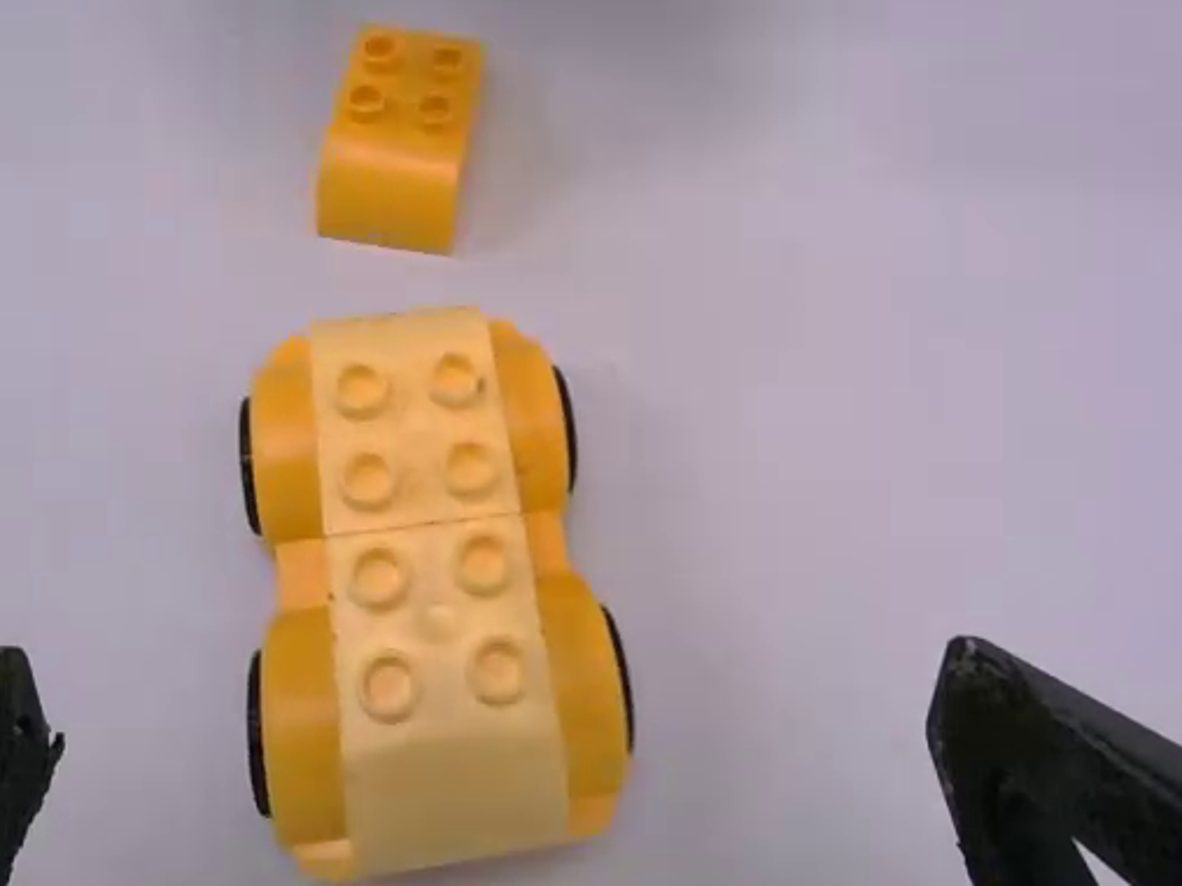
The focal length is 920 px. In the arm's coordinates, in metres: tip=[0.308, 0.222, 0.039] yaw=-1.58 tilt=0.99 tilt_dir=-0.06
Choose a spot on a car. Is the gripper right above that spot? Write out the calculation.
Car: at (434, 593)
Spot straight below the gripper: (466, 756)
Error right in the picture ≈ -0.005 m
Error up in the picture ≈ 0.023 m
Picture right, in the arm's axes = (cos(yaw), sin(yaw)) = (cos(-1.58), sin(-1.58)) = (-0.009, -1.000)
Picture up, in the arm's axes = (-sin(yaw), cos(yaw)) = (1.000, -0.009)
Move = error right · picture right + error up · picture up = -0.005 · (-0.009, -1.000) + 0.023 · (1.000, -0.009) = (0.023, 0.005) m
New position = tip + move = (0.308, 0.222) + (0.023, 0.005) = (0.331, 0.227) m
Distance to move = √(0.023² + 0.005²) = 0.024 m
Lined up (within 0.02 m)? 0.024 ≥ 0.02, so no
